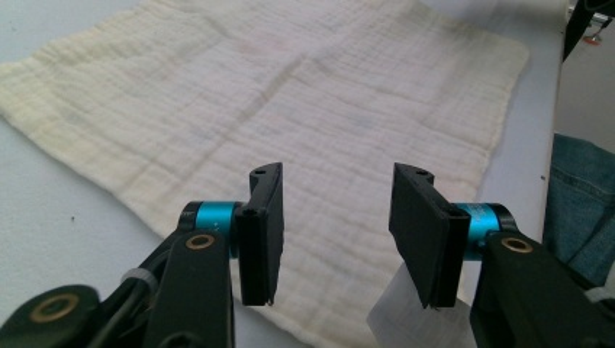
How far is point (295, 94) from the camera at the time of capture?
213 millimetres

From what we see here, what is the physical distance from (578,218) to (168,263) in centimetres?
34.0

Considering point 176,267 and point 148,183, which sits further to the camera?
point 148,183

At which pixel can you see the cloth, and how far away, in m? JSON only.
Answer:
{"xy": [290, 94], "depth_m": 0.213}

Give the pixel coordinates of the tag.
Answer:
(395, 319)

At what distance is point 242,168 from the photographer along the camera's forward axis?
0.571 feet

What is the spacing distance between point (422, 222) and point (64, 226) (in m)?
0.16

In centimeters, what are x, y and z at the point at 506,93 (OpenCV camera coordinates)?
(14.8, -6.0, 23.2)

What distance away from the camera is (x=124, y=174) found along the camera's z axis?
166mm

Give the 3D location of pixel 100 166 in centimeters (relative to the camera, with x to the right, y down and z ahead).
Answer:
(-11.2, -0.4, 16.8)

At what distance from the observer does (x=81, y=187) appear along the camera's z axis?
0.524ft

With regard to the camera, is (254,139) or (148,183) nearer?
(148,183)

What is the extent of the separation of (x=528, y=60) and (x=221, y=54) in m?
0.25

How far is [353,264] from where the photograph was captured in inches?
5.77

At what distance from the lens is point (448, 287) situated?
7.4 centimetres

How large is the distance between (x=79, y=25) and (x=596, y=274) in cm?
45.7

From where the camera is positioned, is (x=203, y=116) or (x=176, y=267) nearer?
(x=176, y=267)

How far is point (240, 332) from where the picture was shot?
12.6 cm

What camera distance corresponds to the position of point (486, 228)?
0.07 metres
